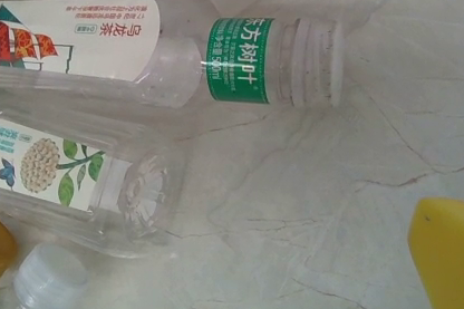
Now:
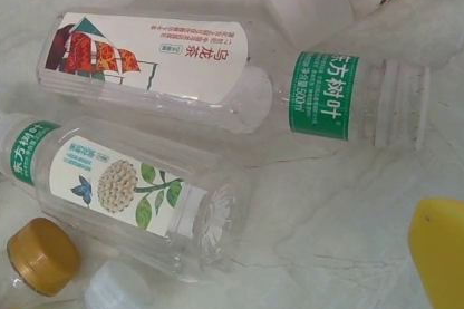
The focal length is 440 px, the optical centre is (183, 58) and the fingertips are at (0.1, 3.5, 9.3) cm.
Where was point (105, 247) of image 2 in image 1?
[43, 233]
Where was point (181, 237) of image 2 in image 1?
[104, 210]
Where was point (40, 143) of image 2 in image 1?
out of view
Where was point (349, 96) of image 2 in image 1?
[263, 59]
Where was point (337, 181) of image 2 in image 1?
[267, 144]
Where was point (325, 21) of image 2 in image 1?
out of view
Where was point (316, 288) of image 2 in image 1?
[249, 251]
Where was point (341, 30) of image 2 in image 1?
out of view
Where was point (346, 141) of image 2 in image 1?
[268, 104]
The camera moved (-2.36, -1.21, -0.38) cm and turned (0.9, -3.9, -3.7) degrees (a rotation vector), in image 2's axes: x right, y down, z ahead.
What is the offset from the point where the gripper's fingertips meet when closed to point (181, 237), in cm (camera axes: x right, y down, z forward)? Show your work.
Match in image 1: (104, 210)
Lens distortion: small
With the camera's turn undone = (104, 210) rotated by (-0.9, 3.9, 3.7) degrees = (124, 212)
Disparity in x = 124 − 181 = -57 px
Pixels from centre = 124 − 183 = -59 px
Depth = (focal length × move right − pixels from centre × move ahead) / disparity = (440 × (-2.36) − (-59) × (-0.38)) / (-57) = (-1038.4 − 22.42) / (-57) = -1060.82 / (-57) = 18.6 cm
Right of the camera = (x − centre x) × depth / focal length = (181 − 183) × 18.6 / 440 = -0.1 cm
Down from the camera = (y − centre y) × depth / focal length = (237 − 58) × 18.6 / 440 = 7.6 cm
Offset = (right, down, depth) − fingertips = (-0.1, 7.6, 18.6) − (0.1, 3.5, 9.3) = (-0.2, 4.1, 9.3) cm
Would closing now pinch that exact spot? no
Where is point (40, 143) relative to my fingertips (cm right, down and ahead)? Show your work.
Match in image 1: out of view, so can't triangulate
Estimated depth ≈ 25.0 cm
Right of the camera = (x − centre x) × depth / focal length = (40 − 183) × 25.0 / 440 = -8.1 cm
Down from the camera = (y − centre y) × depth / focal length = (143 − 58) × 25.0 / 440 = 4.8 cm
Offset = (right, down, depth) − fingertips = (-8.1, 4.8, 25.0) − (0.1, 3.5, 9.3) = (-8.2, 1.3, 15.7) cm
Would closing now pinch that exact spot? no
